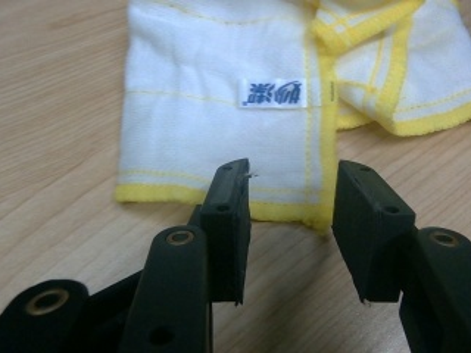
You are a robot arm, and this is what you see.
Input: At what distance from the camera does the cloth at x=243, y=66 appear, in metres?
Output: 0.136
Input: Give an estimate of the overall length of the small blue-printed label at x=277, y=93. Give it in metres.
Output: 0.026
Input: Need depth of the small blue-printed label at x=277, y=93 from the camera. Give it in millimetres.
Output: 131
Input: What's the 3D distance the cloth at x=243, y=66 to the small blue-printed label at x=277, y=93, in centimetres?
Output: 2.0
